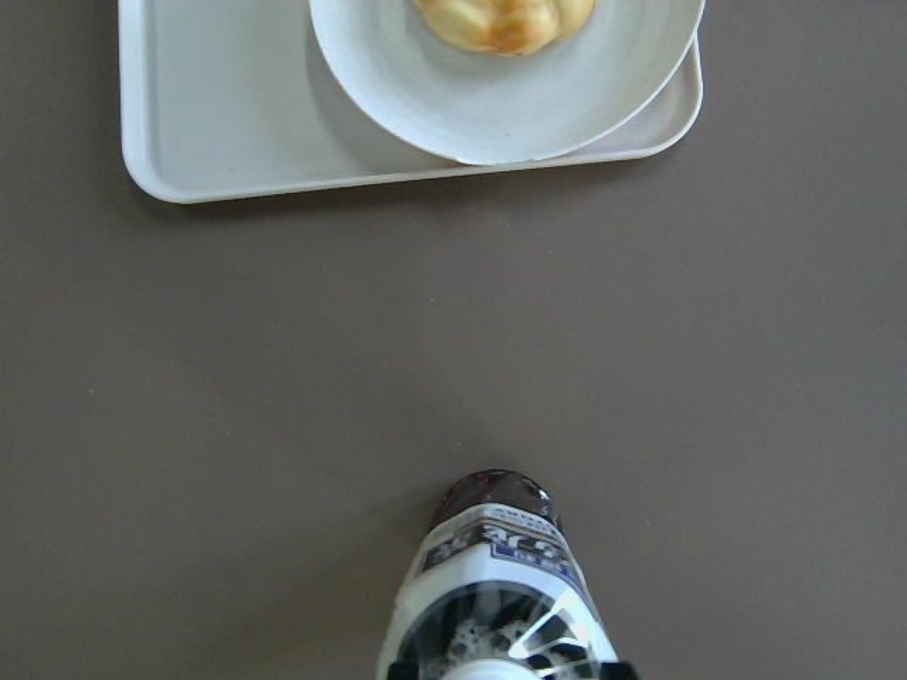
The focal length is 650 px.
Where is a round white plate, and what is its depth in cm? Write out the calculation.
Location: (476, 109)
Opposite edges: (340, 82), (665, 82)
Size in pixels = 665 - 340 = 325 px
Physical size ≈ 16.2 cm
Depth = focal length · physical size / size in pixels = 650 · 16.2 / 325 = 32.4 cm
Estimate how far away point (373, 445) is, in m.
0.343
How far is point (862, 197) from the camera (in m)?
0.332
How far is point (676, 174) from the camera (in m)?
0.340
